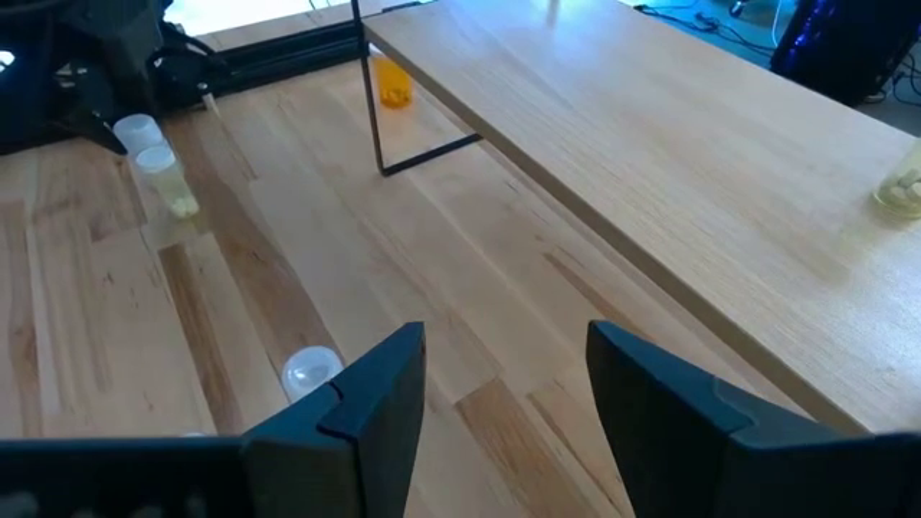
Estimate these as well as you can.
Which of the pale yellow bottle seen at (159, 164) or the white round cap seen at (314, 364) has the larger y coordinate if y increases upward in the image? The pale yellow bottle.
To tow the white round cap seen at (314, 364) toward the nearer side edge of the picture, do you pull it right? No.
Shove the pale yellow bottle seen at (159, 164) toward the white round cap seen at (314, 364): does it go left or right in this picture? Right.
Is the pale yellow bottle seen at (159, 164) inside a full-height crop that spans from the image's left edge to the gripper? Yes.
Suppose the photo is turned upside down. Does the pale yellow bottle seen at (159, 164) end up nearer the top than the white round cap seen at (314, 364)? No.
